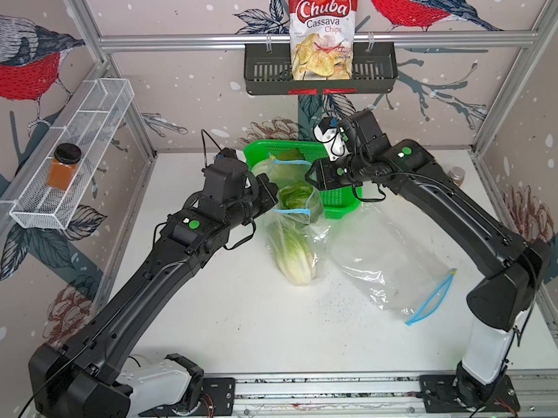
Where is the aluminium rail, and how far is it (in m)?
(390, 394), 0.762 m
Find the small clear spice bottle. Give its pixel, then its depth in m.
(457, 175), 1.016 m
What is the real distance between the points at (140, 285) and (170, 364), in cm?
27.0
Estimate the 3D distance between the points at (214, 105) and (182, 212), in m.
0.681
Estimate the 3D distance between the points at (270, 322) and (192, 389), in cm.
24.7
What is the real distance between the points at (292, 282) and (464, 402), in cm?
44.9
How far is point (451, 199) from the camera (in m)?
0.511
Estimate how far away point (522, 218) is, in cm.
105.5
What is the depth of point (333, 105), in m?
1.171
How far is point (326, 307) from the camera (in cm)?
87.8
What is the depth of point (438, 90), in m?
1.136
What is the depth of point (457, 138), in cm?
125.0
